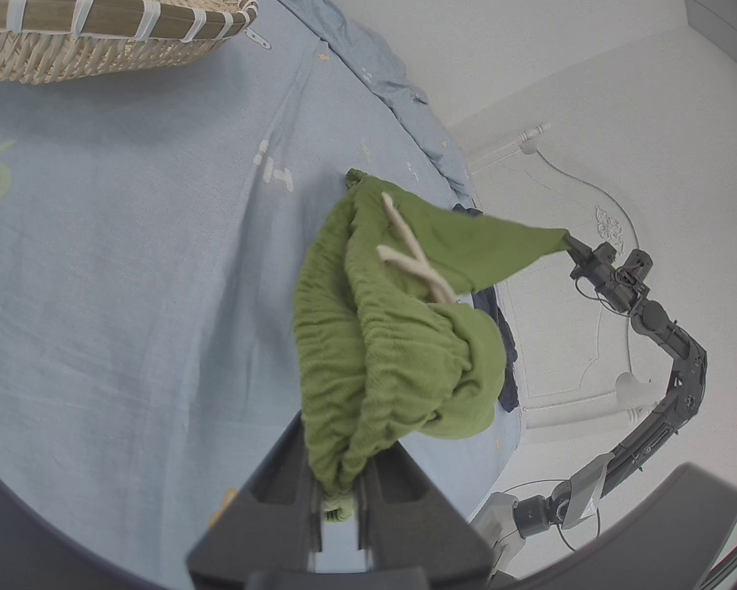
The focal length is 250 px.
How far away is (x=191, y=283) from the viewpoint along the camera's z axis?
0.381ft

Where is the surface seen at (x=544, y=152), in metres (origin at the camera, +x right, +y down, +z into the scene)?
(0.935, -0.710, 1.067)

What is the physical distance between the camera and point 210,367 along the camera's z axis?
11.5 centimetres

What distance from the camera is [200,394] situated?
0.11 m

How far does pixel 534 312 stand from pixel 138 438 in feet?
3.85

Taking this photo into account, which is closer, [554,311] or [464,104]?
[554,311]

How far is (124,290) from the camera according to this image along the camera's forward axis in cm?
8.7

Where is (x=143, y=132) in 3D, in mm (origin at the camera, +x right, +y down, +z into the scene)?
(-136, -98, 99)

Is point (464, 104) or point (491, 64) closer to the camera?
point (491, 64)

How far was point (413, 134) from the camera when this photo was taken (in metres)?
0.67

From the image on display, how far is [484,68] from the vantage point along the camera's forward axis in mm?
1214

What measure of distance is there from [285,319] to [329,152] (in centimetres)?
20.9

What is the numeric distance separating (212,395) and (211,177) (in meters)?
0.14

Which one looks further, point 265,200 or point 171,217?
point 265,200

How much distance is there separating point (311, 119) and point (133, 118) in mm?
208

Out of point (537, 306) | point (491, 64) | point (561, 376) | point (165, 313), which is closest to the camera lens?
point (165, 313)

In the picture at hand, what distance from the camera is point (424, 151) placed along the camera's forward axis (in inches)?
28.80

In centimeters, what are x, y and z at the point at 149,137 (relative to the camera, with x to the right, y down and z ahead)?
(-13.3, -9.6, 10.3)

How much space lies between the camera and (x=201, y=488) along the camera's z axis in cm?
9.0

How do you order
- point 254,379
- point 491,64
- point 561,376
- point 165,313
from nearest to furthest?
1. point 165,313
2. point 254,379
3. point 561,376
4. point 491,64

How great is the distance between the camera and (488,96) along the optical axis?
1.41m

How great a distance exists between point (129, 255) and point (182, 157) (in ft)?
0.25

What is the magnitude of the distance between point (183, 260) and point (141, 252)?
0.02m
